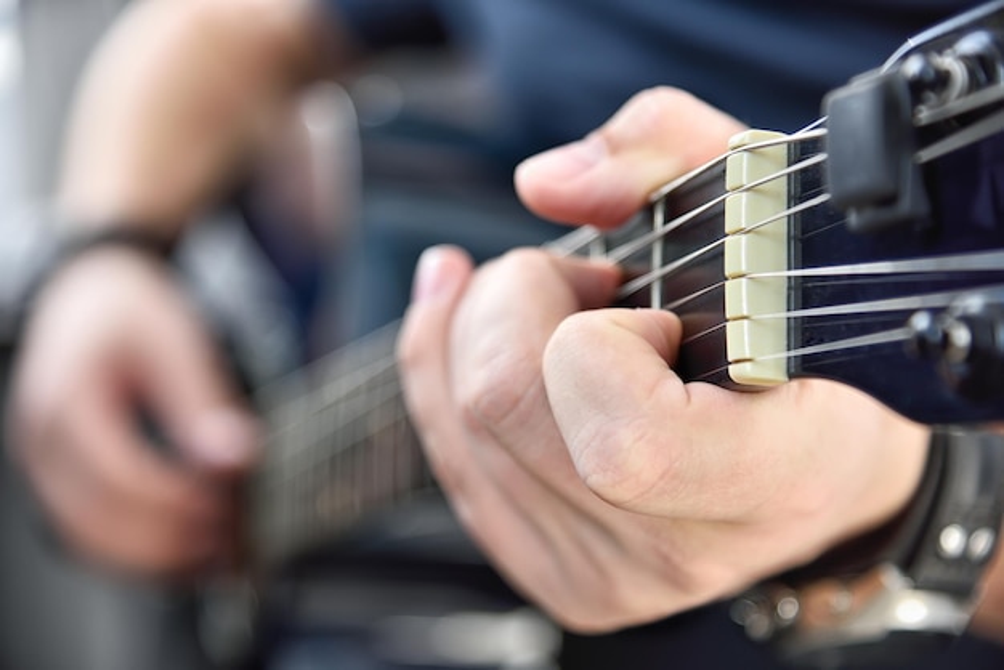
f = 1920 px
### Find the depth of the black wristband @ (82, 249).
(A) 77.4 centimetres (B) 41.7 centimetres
A

